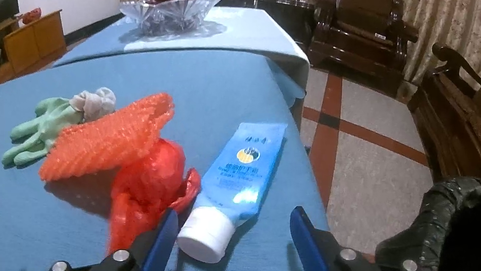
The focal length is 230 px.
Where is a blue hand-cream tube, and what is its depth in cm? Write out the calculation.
Pixel: (234, 184)
Edge pixels: (203, 175), (261, 200)
Size in pixels = sqrt((261 - 203)^2 + (200 - 175)^2) = 63 px
Actual size: about 4.4 cm
Distance from the camera = focal length * actual size / size in pixels = 230 * 4.4 / 63 = 16.1 cm
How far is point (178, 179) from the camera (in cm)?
13.2
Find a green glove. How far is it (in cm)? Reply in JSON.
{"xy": [55, 113], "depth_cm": 18.5}
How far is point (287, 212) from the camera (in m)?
0.15
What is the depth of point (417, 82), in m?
1.79
